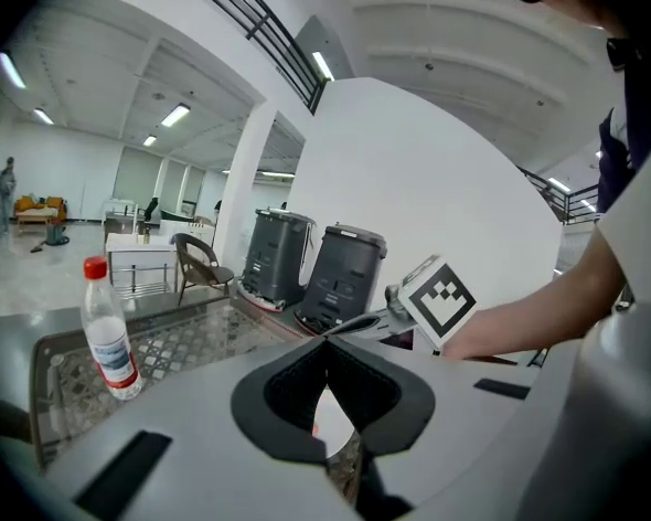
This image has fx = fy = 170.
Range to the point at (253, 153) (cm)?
161.5 cm
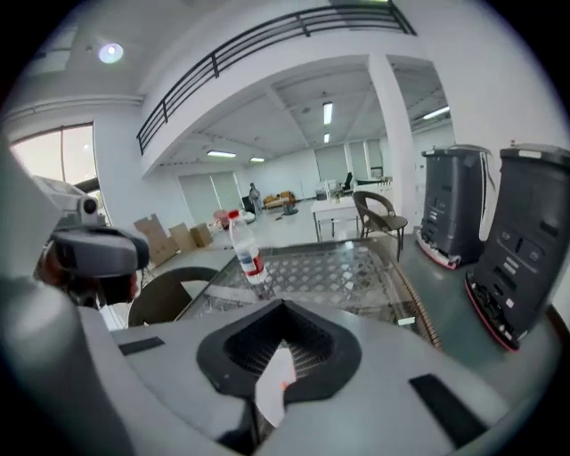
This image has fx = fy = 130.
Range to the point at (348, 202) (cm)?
166.5 cm
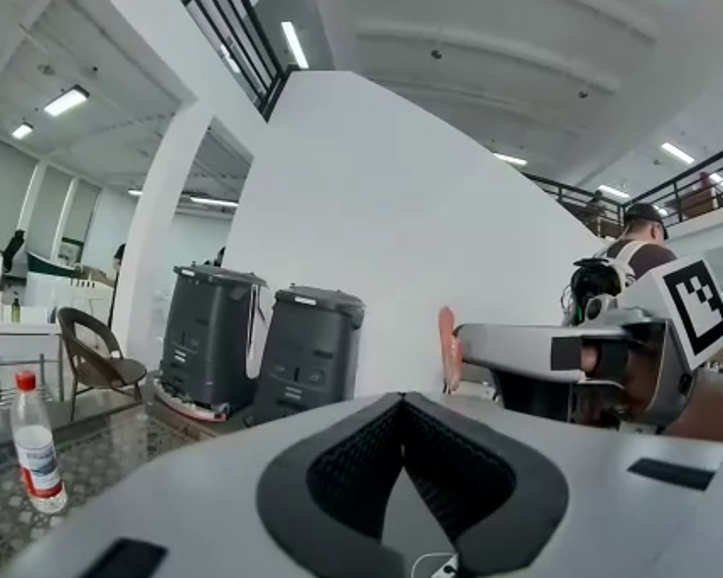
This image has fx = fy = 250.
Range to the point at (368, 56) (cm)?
409.3 cm
